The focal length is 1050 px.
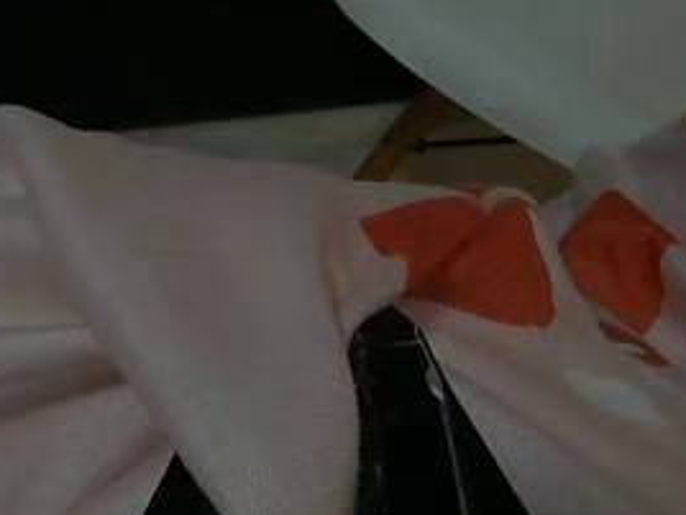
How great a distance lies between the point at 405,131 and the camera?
103.4 cm

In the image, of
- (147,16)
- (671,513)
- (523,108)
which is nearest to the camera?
(671,513)

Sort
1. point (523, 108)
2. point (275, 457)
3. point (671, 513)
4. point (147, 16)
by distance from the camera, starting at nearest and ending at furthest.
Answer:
point (275, 457)
point (671, 513)
point (523, 108)
point (147, 16)

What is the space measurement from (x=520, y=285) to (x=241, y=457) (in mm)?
71

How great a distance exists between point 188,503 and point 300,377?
1.4 centimetres

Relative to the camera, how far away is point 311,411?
8.1 centimetres

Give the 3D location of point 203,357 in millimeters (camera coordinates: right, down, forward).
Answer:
(-11, 8, 85)

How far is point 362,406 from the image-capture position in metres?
0.08

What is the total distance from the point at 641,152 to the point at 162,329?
24.2 cm

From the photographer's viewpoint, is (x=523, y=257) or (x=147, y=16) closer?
(x=523, y=257)

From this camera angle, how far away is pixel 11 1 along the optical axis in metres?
0.91

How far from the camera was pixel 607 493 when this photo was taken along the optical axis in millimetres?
116

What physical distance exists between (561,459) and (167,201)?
2.04 inches

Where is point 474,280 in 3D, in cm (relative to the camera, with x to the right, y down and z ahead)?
(1.7, 0.3, 13.7)

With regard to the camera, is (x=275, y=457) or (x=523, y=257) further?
(x=523, y=257)

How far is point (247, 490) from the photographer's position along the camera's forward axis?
0.08m

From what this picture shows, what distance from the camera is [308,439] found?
79 millimetres

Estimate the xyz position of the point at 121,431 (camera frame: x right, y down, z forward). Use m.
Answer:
(-0.025, 0.020, 0.118)

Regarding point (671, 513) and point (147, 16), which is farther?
point (147, 16)

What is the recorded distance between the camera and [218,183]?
0.410ft

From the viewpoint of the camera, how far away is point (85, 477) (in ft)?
0.39

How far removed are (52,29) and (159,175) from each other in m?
0.88

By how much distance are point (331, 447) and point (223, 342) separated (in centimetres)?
1.5
